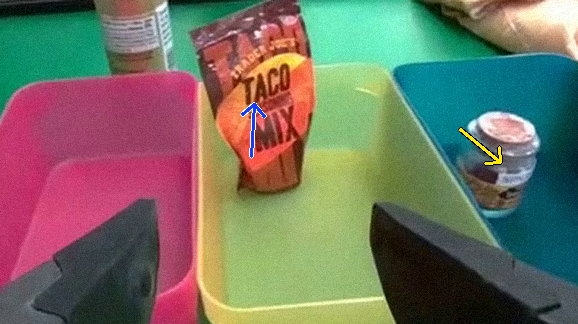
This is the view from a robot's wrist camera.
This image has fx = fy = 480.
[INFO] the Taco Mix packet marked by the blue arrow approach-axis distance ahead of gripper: 17 centimetres
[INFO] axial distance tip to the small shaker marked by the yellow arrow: 15 centimetres
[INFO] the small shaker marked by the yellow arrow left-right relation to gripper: Right
